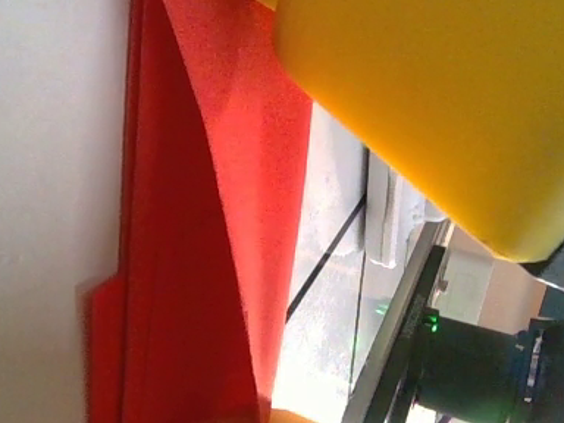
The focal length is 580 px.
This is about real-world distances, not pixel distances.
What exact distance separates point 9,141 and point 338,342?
0.537ft

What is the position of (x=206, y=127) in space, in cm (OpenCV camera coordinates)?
(-0.9, -1.0, 7.2)

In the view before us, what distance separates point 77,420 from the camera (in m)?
0.066

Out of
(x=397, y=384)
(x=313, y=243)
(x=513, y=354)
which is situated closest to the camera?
(x=313, y=243)

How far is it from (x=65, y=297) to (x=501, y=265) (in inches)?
27.59

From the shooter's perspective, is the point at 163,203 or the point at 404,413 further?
the point at 404,413

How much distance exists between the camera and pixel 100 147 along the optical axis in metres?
0.061

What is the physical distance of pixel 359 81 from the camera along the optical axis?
0.062 meters

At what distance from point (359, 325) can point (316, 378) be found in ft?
0.176

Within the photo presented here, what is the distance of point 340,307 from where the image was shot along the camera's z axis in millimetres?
189

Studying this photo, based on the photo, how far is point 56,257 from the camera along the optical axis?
0.057m

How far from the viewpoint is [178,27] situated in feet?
0.210

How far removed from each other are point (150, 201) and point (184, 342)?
0.023m

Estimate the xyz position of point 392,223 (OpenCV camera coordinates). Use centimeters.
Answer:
(3.3, 0.4, 17.9)

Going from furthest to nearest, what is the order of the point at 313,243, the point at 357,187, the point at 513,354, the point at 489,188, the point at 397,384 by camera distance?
the point at 513,354, the point at 397,384, the point at 357,187, the point at 313,243, the point at 489,188

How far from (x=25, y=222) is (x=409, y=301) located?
357 mm

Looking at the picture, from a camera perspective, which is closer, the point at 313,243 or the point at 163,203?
the point at 163,203

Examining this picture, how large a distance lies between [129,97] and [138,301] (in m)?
0.025

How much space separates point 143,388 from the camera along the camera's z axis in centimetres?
7.5

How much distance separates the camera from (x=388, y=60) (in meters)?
0.059

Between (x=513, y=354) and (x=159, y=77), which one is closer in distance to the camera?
(x=159, y=77)

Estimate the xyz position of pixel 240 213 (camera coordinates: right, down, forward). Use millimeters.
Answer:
(-6, 0, 83)

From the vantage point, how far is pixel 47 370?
0.196 feet
